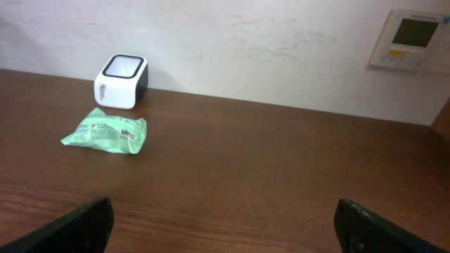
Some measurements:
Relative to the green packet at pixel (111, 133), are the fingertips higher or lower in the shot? In the shot, the fingertips appear lower than the green packet at pixel (111, 133).
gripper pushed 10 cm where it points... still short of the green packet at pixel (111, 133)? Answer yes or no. yes
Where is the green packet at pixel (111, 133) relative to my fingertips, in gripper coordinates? You'd move 175 mm left, 87 mm down and 242 mm forward.
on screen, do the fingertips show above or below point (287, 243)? The fingertips appear above point (287, 243) in the shot.
